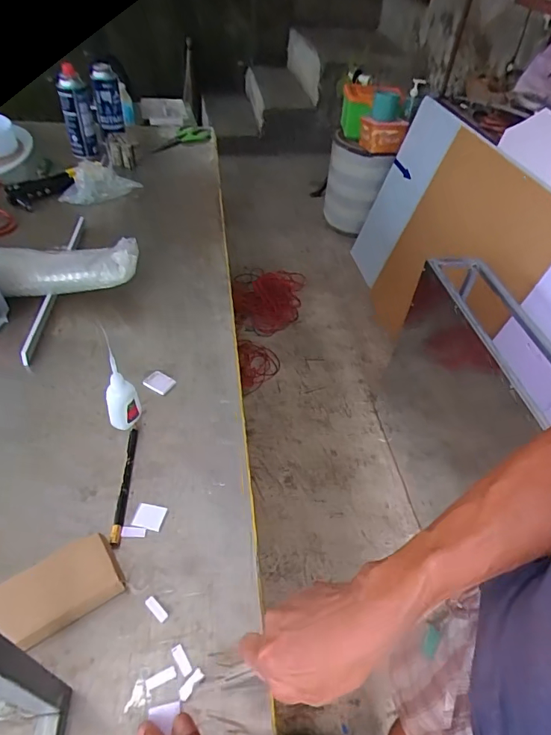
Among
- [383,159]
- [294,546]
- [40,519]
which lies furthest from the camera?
[383,159]

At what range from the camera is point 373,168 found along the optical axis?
2.23 metres

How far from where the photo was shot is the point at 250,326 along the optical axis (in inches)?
72.97

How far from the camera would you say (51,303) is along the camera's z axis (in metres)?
0.71

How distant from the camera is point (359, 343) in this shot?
1843mm

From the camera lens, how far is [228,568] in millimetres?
463

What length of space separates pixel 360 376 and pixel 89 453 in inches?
52.16

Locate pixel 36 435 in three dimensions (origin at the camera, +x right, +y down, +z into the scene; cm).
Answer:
(-29.0, 8.2, 54.7)

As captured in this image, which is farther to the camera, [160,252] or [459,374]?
[459,374]

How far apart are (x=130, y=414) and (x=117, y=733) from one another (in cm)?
31.6

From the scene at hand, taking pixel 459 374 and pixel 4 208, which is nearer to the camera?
pixel 4 208

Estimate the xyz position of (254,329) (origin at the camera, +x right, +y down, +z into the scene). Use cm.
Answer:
(-8.7, -15.5, 184.9)

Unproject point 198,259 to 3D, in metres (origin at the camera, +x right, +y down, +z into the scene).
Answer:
(-0.146, -0.206, 0.859)

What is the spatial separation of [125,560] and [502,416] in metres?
1.51

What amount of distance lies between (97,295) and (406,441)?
1156 mm

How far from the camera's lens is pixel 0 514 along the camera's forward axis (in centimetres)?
46.5

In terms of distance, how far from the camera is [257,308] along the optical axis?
1920mm

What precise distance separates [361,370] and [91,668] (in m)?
1.48

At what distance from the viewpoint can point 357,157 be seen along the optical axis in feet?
7.24

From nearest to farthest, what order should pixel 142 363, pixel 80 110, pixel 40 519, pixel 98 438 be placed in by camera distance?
pixel 40 519, pixel 98 438, pixel 142 363, pixel 80 110

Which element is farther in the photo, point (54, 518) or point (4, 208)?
point (4, 208)

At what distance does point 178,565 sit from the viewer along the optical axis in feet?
1.52

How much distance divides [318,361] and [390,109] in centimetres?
117.2
